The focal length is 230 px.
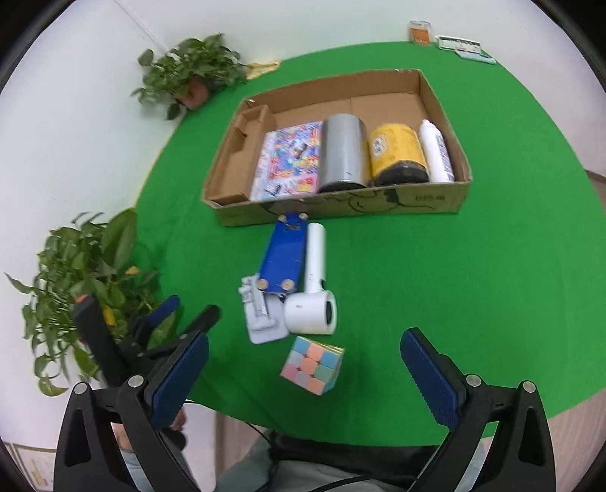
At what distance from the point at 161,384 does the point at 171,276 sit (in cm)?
48.3

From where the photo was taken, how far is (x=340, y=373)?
296 millimetres

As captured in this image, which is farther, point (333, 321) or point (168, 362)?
point (333, 321)

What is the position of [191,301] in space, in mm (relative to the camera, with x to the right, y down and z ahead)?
(-226, 94, 432)

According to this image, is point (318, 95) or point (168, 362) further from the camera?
point (318, 95)

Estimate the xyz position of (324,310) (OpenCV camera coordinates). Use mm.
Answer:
(28, 71, 291)

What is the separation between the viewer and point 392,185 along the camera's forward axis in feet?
0.942

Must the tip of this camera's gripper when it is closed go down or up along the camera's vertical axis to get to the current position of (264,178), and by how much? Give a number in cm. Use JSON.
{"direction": "up", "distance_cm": 17.2}

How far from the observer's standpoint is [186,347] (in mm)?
83

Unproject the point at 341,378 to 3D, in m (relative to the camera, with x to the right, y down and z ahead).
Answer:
(0.054, 0.175, 0.294)

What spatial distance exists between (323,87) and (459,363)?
0.570 meters

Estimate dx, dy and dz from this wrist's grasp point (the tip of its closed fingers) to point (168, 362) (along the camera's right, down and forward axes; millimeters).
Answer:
(-54, 6, -56)

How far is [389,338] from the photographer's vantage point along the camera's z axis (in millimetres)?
285

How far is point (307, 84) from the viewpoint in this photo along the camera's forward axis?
0.414m

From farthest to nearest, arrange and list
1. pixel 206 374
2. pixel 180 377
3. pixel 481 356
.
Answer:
pixel 206 374, pixel 481 356, pixel 180 377

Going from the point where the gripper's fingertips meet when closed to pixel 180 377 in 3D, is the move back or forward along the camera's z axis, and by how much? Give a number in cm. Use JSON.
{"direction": "back", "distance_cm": 5.7}

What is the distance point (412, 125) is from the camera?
357 millimetres

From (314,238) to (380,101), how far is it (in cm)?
34.0

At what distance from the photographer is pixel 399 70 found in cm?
32.5

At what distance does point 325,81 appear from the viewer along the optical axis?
1.311 feet

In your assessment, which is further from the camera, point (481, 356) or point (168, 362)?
point (481, 356)

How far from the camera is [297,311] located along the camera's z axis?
300mm

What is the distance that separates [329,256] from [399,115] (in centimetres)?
31.7

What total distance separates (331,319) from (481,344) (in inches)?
8.70

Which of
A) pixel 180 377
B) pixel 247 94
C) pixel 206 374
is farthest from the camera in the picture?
pixel 247 94

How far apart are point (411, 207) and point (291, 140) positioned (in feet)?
0.800

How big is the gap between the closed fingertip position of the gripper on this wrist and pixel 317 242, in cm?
22.2
